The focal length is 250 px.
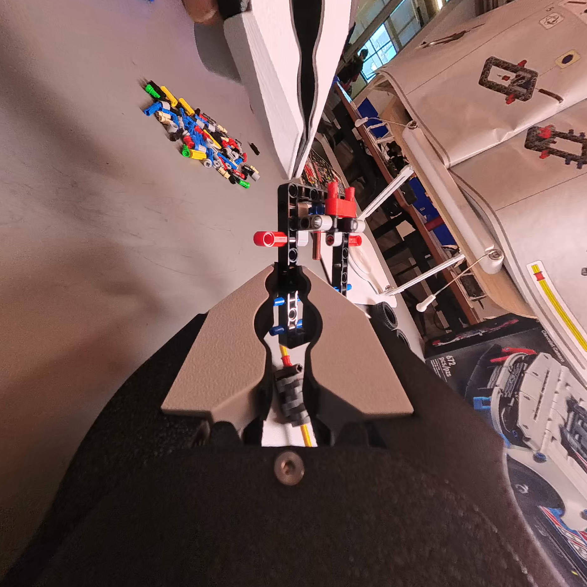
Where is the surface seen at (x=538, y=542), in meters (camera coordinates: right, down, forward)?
(0.302, 0.308, 0.320)

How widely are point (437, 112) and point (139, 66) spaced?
32.9cm

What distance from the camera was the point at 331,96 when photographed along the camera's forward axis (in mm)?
4154

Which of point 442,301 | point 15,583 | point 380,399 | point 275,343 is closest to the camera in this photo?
point 15,583

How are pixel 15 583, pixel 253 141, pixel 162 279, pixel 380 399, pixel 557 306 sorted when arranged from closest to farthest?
pixel 15 583 → pixel 380 399 → pixel 162 279 → pixel 557 306 → pixel 253 141

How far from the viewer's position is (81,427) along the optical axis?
107 millimetres

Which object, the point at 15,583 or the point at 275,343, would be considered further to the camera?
the point at 275,343

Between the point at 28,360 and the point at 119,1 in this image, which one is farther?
the point at 119,1

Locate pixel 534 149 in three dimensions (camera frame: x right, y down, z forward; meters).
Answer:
(0.255, -0.152, 0.271)

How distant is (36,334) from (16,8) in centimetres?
23.6

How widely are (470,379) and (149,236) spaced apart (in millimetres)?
485

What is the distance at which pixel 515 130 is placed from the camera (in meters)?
0.278

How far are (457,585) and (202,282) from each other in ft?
0.587

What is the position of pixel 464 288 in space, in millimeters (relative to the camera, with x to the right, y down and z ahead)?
(1029, -30, 1541)

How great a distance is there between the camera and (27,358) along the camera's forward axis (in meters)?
0.104

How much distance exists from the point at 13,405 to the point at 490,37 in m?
0.522

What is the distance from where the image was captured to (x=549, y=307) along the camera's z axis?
0.249m

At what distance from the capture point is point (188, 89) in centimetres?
28.5

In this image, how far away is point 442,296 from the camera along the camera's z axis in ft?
5.121

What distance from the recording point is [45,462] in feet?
0.313

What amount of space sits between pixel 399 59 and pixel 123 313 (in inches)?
18.63

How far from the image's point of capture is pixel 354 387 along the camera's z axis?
0.229 ft

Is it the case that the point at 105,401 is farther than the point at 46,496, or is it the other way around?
the point at 105,401
